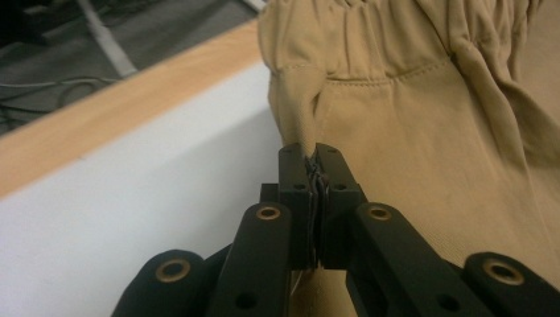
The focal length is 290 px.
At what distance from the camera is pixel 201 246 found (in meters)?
0.193

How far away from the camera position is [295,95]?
0.140 m

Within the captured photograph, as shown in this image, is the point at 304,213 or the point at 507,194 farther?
the point at 507,194

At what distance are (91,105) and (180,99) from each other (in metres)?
0.094

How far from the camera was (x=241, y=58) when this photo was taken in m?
0.340

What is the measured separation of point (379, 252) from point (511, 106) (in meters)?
0.227

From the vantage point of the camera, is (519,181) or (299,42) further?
(519,181)

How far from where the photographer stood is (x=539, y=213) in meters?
0.181

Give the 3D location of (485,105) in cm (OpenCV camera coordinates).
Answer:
(15.3, -4.0, 21.2)

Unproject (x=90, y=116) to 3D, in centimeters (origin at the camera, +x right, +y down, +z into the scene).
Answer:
(-19.2, -4.3, 28.8)

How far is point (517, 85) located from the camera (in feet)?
0.709

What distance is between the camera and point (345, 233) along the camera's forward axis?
0.269ft

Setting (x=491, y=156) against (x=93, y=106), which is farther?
(x=93, y=106)

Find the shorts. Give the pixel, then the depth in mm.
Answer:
(370, 99), 211 mm

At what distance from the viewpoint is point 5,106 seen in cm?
119.9

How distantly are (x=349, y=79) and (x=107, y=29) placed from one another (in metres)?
1.710

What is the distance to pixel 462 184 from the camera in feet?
0.620

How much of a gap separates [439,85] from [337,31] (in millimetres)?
91
